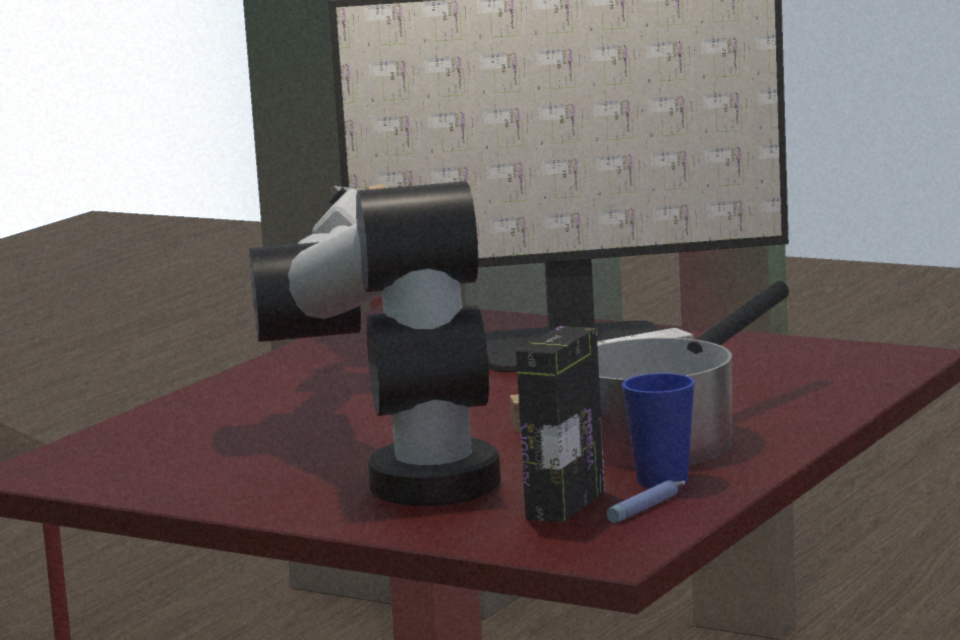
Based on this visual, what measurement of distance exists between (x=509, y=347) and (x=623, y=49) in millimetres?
386

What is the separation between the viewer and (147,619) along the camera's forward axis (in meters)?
4.628

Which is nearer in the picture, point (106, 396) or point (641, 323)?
point (641, 323)

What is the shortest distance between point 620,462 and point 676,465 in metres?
0.094

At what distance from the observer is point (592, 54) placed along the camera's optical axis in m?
2.897

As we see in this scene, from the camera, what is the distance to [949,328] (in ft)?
20.976

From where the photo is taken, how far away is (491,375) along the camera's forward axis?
9.479 ft

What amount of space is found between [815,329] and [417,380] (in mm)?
4173

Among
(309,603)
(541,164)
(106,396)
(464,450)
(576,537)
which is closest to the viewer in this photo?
(576,537)

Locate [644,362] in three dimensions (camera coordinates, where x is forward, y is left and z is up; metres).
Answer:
(2.639, -0.178, -0.046)

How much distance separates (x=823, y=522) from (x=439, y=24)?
2327 millimetres

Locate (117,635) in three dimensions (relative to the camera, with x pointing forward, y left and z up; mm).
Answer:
(4554, 675, -588)

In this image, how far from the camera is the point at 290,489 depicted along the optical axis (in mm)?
2501

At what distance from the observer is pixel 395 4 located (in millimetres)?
2864

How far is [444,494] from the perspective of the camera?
7.923 ft

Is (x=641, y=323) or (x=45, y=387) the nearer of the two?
(x=641, y=323)

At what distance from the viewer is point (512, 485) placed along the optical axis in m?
2.470
